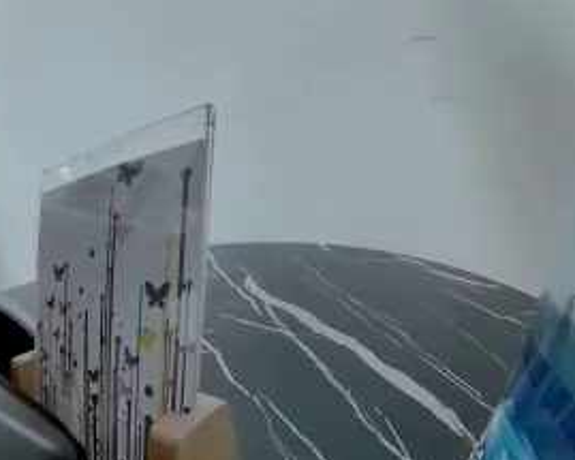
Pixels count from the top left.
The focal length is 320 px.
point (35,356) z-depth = 9.7 centimeters
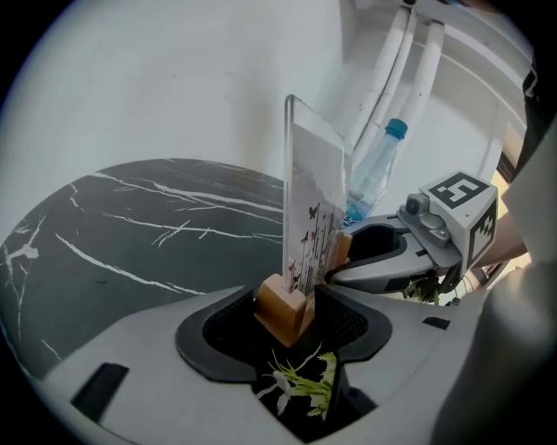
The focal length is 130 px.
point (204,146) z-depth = 34.5 centimeters
